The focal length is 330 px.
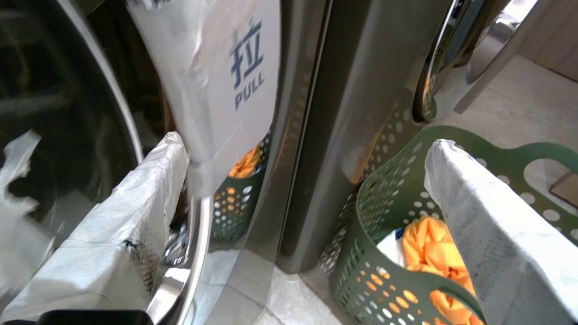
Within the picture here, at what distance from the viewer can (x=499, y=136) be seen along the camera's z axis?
0.991 m

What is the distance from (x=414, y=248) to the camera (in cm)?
55.1

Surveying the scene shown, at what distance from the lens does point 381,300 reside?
412 millimetres

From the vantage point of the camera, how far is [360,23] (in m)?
0.227

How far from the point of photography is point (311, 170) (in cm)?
35.0

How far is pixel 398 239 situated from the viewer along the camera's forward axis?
57.6 centimetres

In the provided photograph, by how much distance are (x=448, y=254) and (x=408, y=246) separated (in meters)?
0.060

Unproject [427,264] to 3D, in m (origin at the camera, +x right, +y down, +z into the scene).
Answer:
(0.219, 0.163, 0.535)

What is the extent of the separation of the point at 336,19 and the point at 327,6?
1.4 centimetres

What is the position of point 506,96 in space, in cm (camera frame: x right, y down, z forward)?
(70.6, -21.6, 111.1)

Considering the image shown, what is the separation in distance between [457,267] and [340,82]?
1.324 feet

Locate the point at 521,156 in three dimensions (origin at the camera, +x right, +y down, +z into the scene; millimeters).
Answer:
(316, -8, 461)

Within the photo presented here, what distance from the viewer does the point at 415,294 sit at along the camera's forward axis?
13.70 inches

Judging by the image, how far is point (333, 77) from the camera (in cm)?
26.0

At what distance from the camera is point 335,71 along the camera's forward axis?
0.839 feet
